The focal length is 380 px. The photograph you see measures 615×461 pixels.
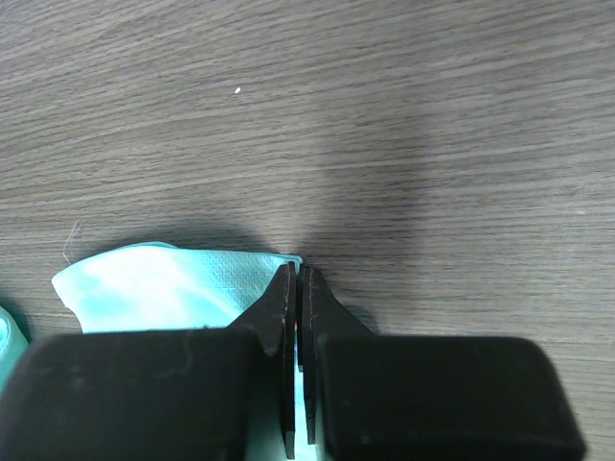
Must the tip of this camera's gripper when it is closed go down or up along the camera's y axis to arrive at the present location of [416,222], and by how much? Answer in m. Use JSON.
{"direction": "up", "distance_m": 0.021}

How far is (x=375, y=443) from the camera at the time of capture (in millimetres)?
29

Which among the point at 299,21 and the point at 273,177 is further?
the point at 273,177

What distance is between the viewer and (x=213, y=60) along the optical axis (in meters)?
0.135

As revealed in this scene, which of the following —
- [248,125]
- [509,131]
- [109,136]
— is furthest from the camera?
[109,136]

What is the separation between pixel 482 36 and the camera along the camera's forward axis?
106 mm

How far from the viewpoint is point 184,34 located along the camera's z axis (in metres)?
0.136

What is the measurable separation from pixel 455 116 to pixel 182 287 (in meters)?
0.127

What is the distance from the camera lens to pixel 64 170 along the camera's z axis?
17.8cm

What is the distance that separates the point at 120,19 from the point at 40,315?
0.177 m

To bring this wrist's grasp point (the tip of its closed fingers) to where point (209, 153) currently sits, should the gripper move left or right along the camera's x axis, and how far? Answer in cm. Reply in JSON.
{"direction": "left", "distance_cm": 3.7}

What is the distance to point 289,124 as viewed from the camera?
0.438 feet

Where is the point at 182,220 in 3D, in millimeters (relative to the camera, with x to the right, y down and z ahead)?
(-55, -4, 164)

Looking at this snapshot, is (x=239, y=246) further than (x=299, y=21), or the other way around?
(x=239, y=246)

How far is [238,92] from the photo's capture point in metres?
0.136

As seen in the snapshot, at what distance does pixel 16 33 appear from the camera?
0.161m

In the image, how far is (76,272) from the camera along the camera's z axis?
0.602ft

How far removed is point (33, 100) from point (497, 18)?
0.626 feet

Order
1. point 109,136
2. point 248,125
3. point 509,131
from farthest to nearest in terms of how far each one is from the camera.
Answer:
point 109,136
point 248,125
point 509,131

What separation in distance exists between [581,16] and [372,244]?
0.286 ft

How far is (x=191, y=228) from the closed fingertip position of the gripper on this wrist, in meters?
0.053

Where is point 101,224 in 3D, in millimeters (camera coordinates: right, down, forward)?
(-100, -3, 181)

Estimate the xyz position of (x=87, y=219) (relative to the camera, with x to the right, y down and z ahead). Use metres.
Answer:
(-0.108, -0.005, 0.183)

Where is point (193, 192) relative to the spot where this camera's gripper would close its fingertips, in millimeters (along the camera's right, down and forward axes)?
(-45, -34, 7)

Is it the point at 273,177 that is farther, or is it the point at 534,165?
the point at 273,177

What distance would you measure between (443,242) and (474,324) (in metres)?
0.033

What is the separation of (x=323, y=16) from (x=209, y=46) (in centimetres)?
4.4
